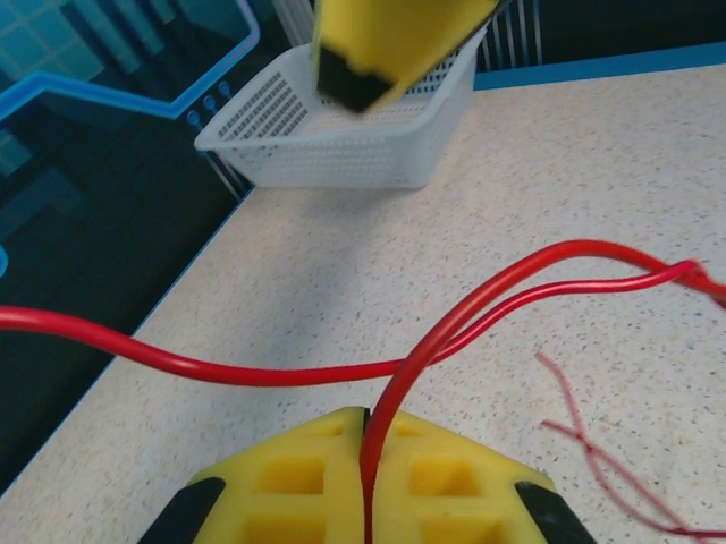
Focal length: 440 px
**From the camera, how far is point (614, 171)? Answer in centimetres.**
Estimated at 42.7 cm.

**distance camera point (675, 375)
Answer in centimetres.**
Close to 28.9 cm.

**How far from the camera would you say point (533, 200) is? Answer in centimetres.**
I'd say 44.2 cm.

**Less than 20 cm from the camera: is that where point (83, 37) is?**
no

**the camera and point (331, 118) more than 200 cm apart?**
no

